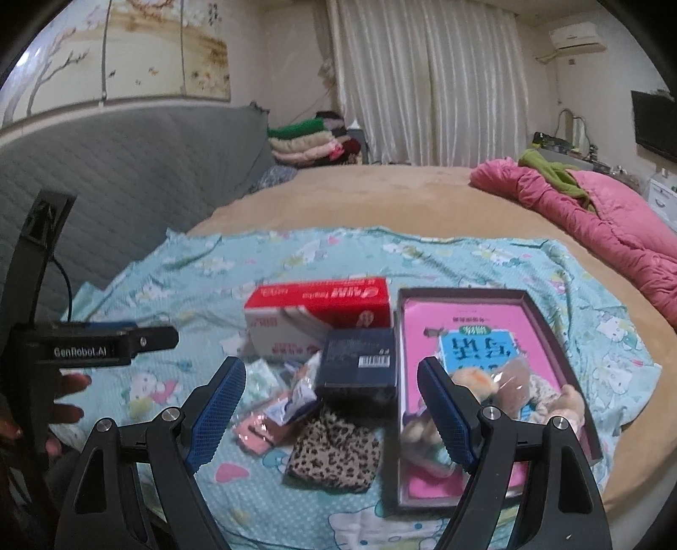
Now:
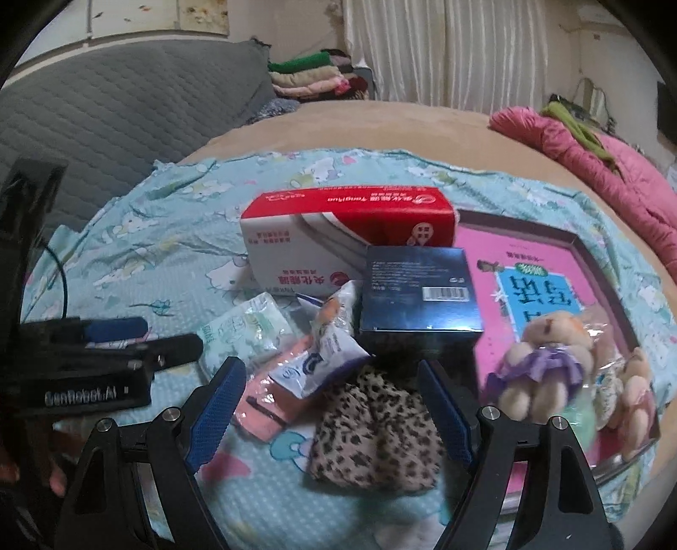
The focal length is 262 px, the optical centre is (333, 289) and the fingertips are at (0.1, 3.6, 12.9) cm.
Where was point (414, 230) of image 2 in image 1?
[360, 316]
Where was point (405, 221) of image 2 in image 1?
[353, 311]
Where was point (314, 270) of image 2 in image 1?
[295, 343]
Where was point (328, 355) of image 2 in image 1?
[295, 399]
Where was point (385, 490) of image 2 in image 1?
[333, 485]
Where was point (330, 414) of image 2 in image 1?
[301, 437]
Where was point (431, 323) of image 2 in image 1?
[361, 381]
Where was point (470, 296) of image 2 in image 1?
[391, 362]
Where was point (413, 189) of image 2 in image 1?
[365, 282]
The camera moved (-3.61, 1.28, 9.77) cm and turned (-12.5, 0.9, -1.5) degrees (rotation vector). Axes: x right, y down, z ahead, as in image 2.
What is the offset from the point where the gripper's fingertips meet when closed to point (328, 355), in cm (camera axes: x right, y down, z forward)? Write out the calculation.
In image 1: (295, 399)
Lens distortion: too large to triangulate
Depth by eye ≈ 13.4 cm
Right of the camera = (x - centre x) · depth / focal length = (328 - 333) · 13.4 / 262 = -0.3 cm
Down from the camera = (y - centre y) · depth / focal length = (355 - 289) · 13.4 / 262 = 3.4 cm
Offset = (right, down, depth) - fingertips = (-0.3, 3.4, 13.4) - (0.1, 3.6, 12.9) = (-0.4, -0.2, 0.5) cm
If I closed now, would that point be between the fingertips? maybe
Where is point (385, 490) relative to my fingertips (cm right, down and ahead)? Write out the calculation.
In image 1: (333, 485)
Lens distortion: too large to triangulate
Depth by eye ≈ 11.1 cm
Right of the camera ≈ 2.9 cm
Down from the camera ≈ 11.1 cm
Offset = (right, down, depth) - fingertips = (2.9, 11.1, 11.1) - (0.1, 3.6, 12.9) = (2.8, 7.5, -1.8) cm
If I closed now, would that point be between the fingertips? no
